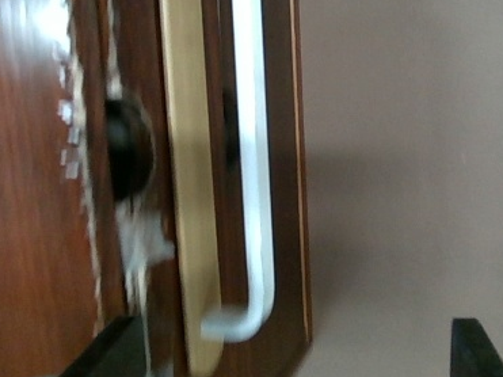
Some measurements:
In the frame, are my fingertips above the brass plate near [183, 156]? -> No.
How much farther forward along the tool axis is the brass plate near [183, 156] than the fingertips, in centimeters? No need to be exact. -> Roughly 5 centimeters.
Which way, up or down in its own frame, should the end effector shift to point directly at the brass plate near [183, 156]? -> You'd move up.
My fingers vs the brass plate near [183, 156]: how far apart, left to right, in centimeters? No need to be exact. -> Probably 5 centimeters to the left.
